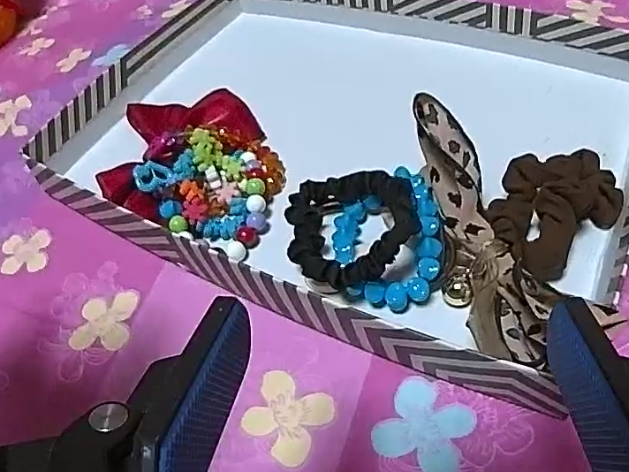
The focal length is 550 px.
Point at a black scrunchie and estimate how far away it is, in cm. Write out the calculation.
Position in the image: (314, 201)
Endpoints: (291, 241), (418, 219)
Apparent size = sqrt((418 - 291)^2 + (241 - 219)^2) = 129 px
Real size: about 5.8 cm
Depth = focal length * real size / apparent size = 550 * 5.8 / 129 = 24.7 cm
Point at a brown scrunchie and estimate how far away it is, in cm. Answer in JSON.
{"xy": [569, 188], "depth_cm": 22.4}
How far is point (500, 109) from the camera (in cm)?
31.4
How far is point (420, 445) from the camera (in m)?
0.18
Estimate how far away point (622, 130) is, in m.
0.29
